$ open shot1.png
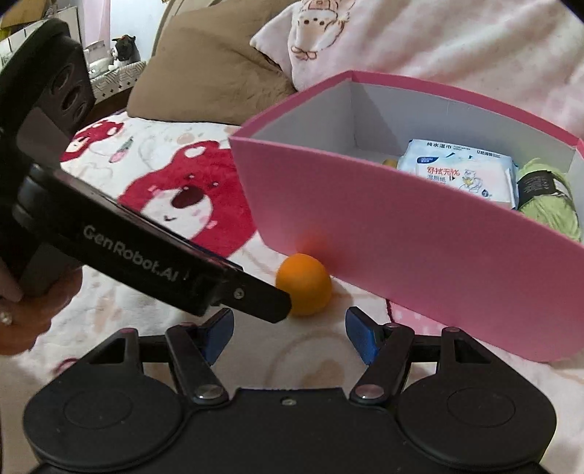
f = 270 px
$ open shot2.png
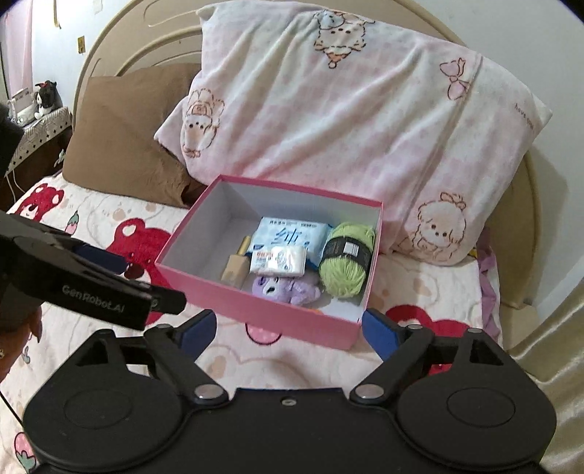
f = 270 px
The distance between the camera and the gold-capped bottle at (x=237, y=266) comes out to 42.6 centimetres.
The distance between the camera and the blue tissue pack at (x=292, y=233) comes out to 44.1 centimetres.
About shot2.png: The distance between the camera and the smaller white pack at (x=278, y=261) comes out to 39.3 centimetres.
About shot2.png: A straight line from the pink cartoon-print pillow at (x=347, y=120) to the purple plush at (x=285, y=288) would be 28.0 centimetres long.
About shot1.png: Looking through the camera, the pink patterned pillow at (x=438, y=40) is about 22.0 centimetres away.
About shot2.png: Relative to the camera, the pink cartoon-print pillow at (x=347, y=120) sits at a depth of 38.9 centimetres.
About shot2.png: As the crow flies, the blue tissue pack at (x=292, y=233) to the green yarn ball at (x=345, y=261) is 10.7 centimetres.
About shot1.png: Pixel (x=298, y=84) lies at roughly 35.1 centimetres from the camera.
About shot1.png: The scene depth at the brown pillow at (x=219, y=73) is 41.2 centimetres.
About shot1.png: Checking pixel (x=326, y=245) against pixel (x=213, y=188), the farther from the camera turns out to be pixel (x=213, y=188).
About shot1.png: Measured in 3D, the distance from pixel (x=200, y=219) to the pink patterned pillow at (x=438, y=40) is 36.2 centimetres.
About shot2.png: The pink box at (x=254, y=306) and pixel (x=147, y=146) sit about 46.5 centimetres from each other.
